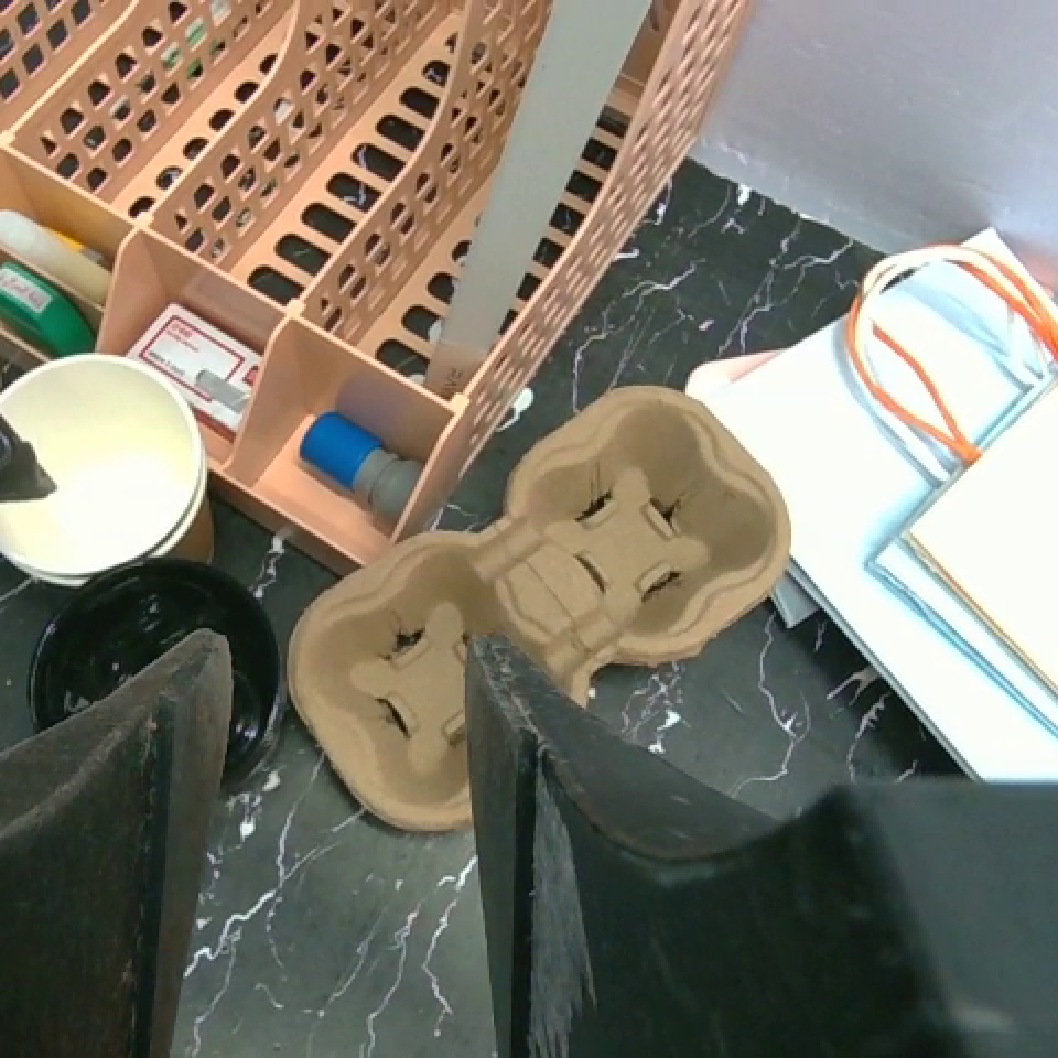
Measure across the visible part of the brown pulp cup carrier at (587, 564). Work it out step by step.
Actual size ≈ 21.3 cm
Opposite edges: (331, 757), (744, 448)
Size in pixels = √((744 - 331)² + (757 - 448)²) = 516 px
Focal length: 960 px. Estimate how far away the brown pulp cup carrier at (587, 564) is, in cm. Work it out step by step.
Depth = focal length × actual size / size in pixels = 960 × 21.3 / 516 = 39.6 cm
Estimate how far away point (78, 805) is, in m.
0.08
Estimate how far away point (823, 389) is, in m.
0.43
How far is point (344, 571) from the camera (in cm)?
43.3
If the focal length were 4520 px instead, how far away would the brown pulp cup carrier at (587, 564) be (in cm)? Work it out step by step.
Depth = focal length × actual size / size in pixels = 4520 × 21.3 / 516 = 186.6 cm
